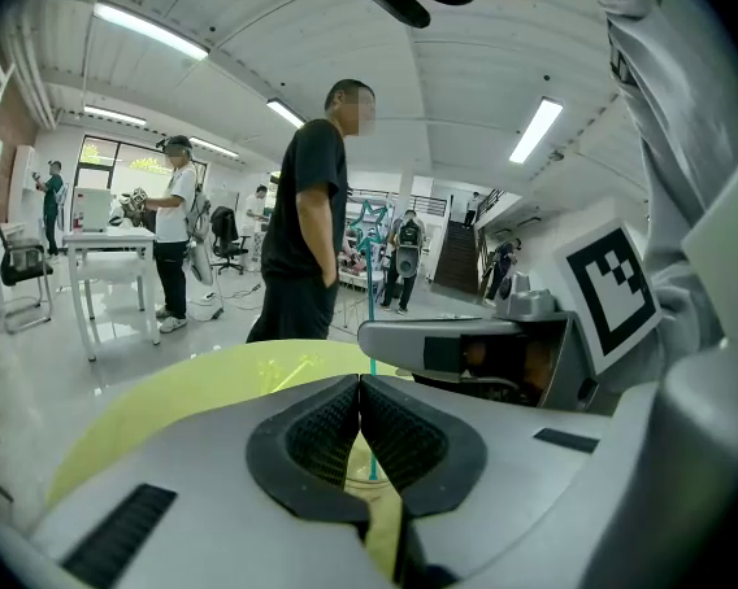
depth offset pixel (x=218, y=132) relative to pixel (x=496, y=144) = 0.36 m
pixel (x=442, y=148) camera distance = 2.78 m
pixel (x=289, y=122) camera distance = 2.46 m
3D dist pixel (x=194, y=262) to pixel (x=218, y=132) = 3.56 m
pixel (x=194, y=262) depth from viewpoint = 1.33 m
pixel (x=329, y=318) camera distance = 0.78 m
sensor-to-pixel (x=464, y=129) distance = 2.10 m
